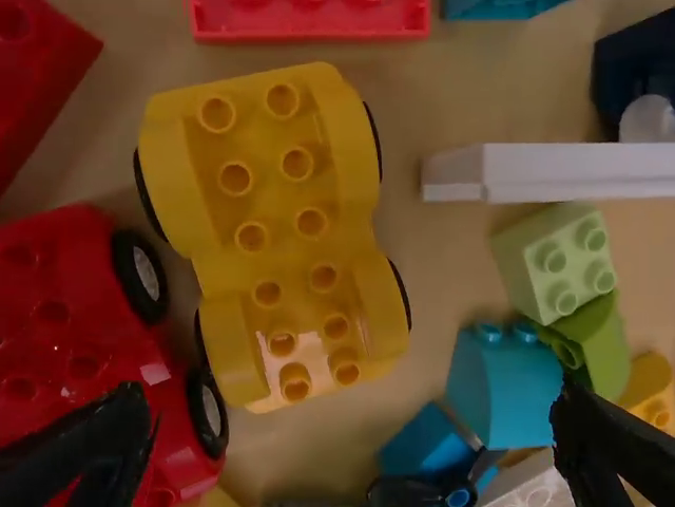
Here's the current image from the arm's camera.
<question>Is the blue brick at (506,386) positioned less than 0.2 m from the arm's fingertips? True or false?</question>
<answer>true</answer>
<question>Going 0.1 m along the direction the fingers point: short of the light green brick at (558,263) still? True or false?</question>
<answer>false</answer>
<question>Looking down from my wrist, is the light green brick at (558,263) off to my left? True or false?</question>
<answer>false</answer>
